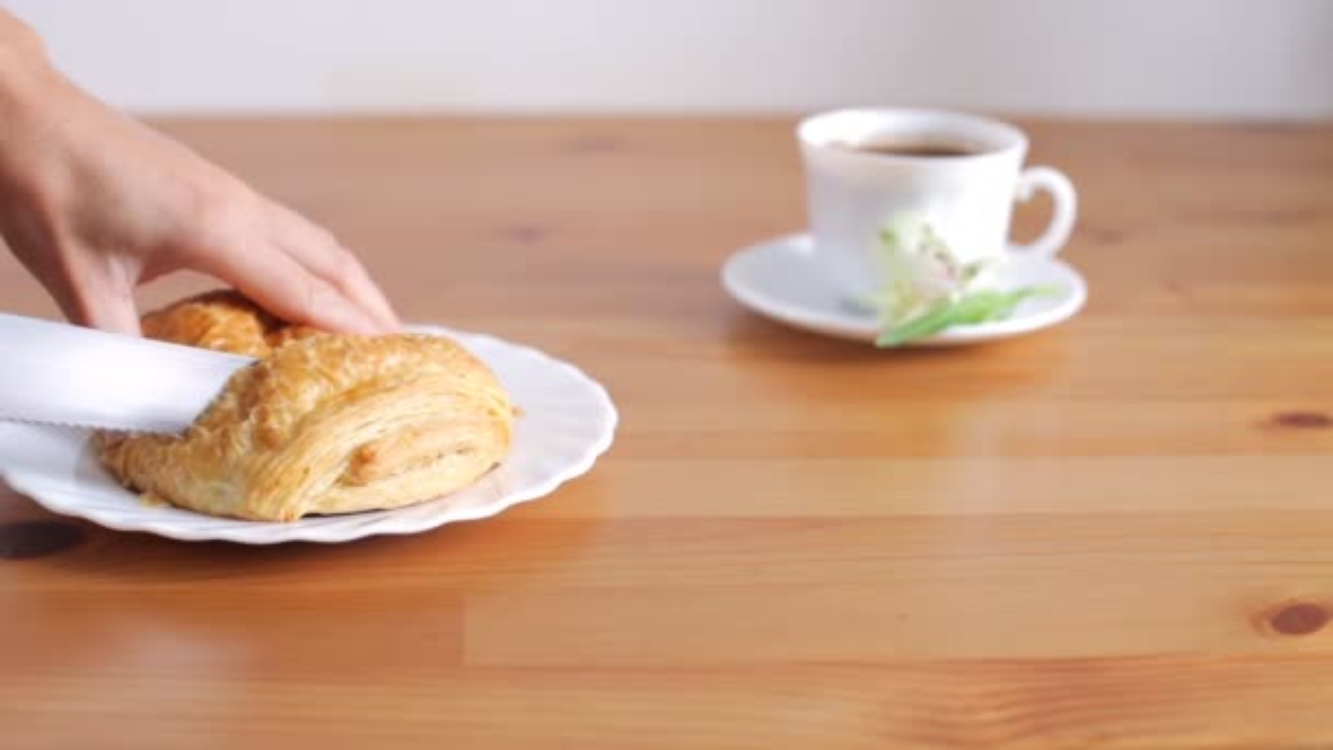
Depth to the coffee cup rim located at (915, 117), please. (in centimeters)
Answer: About 105.5 cm.
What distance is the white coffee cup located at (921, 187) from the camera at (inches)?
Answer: About 39.1 in.
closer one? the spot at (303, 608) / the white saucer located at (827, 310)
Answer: The spot at (303, 608).
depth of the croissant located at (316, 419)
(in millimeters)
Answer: About 800 mm.
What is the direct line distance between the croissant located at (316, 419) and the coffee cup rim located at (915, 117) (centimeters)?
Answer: About 35.3 cm.
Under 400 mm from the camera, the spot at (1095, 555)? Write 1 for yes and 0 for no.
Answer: 0
